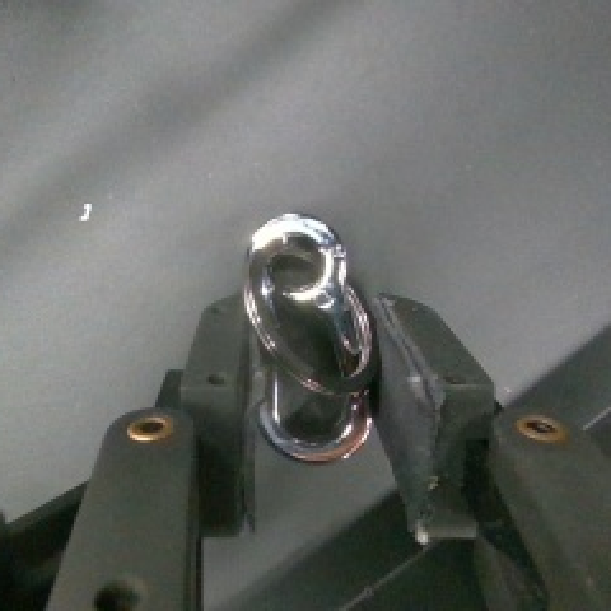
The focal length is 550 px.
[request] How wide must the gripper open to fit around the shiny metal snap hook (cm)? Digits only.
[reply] 1.8
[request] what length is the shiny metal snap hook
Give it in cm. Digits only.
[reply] 4.5
